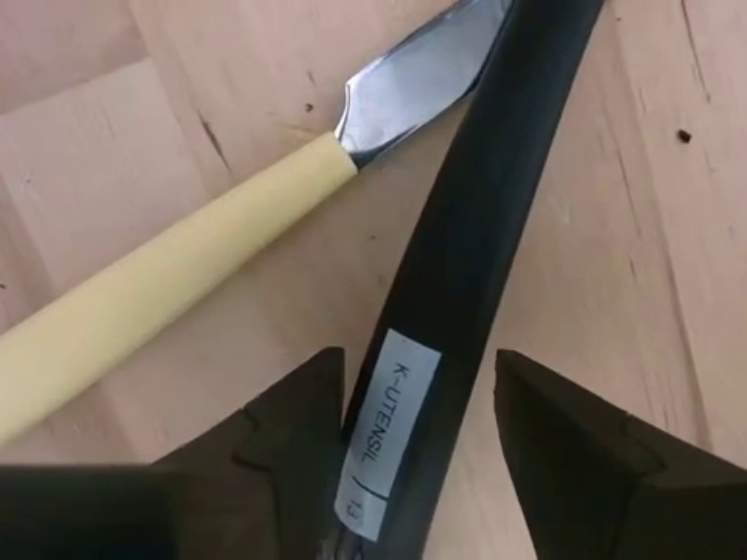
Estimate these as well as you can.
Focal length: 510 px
camera to the black ladle handle at [462, 265] distance pls
1: 4 cm
2: 8 cm
Answer:
2
How far must I translate sideways so my jaws align with the yellow-handled knife at [122, 318]?
1: left 6 cm
2: right 6 cm
Answer:
1
The black ladle handle at [462, 265]: lateral and vertical shift needed to align the TCP?
1: right 0 cm / up 3 cm
2: right 0 cm / down 3 cm
Answer:
1
